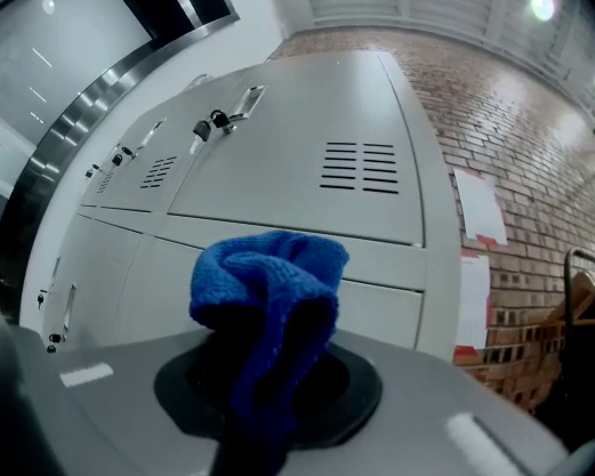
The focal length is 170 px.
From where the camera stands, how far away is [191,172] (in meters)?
0.191

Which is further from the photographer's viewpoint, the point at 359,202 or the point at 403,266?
the point at 359,202

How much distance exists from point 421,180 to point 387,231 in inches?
2.40

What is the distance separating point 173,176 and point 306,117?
20.0cm

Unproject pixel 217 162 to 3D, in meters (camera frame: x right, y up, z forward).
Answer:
(-0.097, 0.094, 0.187)

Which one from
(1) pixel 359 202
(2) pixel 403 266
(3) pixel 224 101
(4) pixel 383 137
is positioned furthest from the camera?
(3) pixel 224 101

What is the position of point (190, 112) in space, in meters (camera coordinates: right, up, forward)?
(-0.231, 0.281, 0.284)

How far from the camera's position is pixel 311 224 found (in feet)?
0.442

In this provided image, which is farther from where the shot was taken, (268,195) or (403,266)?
(268,195)

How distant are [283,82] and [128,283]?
0.392 metres

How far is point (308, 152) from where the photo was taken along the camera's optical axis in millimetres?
164

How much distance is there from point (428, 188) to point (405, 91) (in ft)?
0.575

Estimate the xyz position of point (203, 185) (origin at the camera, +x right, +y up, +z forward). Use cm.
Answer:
(-10.8, 6.1, 17.7)

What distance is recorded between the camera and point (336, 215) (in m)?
0.134

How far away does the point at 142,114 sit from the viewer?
0.454m

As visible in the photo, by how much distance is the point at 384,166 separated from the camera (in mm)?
143

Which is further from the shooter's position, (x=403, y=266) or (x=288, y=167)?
(x=288, y=167)

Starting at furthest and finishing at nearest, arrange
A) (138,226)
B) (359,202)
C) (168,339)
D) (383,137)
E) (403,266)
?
(138,226), (383,137), (359,202), (403,266), (168,339)

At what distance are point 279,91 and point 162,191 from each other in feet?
0.792

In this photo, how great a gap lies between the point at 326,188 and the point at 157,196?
0.225 meters

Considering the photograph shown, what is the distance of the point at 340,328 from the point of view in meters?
0.104

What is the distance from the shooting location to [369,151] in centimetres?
15.2

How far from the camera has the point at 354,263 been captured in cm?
11.8
